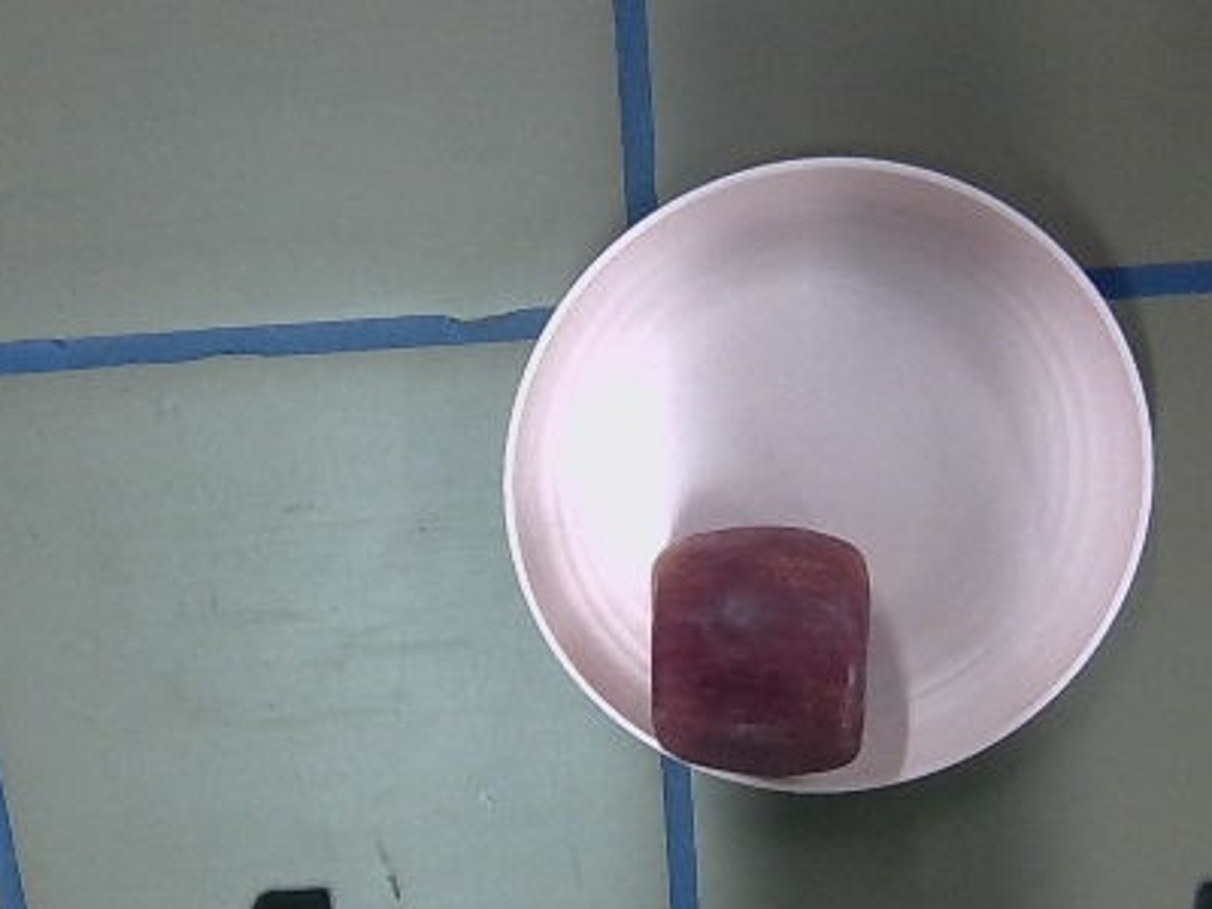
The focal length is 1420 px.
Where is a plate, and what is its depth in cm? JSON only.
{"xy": [846, 356], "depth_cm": 44.4}
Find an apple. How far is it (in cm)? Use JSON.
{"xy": [759, 646], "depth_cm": 39.3}
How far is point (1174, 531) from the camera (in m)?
0.461
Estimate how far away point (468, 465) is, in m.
0.459
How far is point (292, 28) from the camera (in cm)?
42.4
